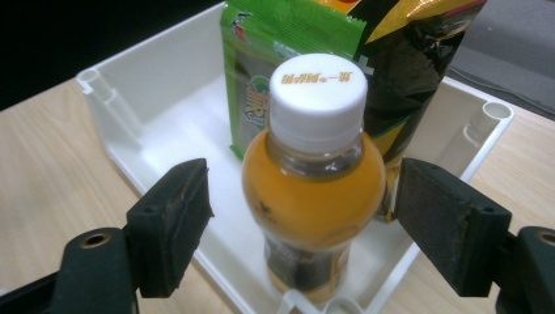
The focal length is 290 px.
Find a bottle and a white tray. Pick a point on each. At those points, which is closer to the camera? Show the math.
Bottle: at (314, 173), depth ≈ 9.7 cm
White tray: at (155, 88), depth ≈ 30.4 cm
Compare the depths: 9.7 < 30.4
Closer: bottle
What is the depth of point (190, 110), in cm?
32.7
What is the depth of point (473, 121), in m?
0.204
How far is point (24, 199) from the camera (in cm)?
27.0
